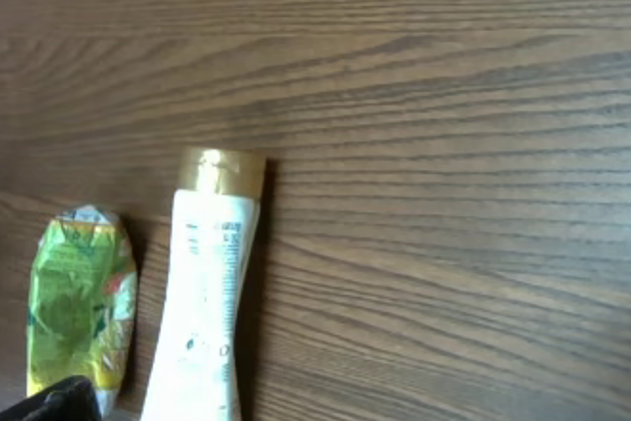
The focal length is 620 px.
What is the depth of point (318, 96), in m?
0.366
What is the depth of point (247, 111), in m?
0.388
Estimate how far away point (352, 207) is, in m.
0.349
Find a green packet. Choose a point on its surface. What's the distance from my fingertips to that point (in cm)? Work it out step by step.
Where the fingertips would meet: at (398, 412), depth: about 9.5 cm
Green packet: at (85, 270), depth: about 37.6 cm
Forward = object depth - fingertip depth = 37.6 - 9.5 = 28.1 cm
Right of the fingertips: about -19.1 cm
Down from the fingertips: about 1.8 cm
Distance = sqrt(forward^2 + right^2 + down^2) = sqrt(28.1^2 + (-19.1)^2 + 1.8^2) = 34.0 cm
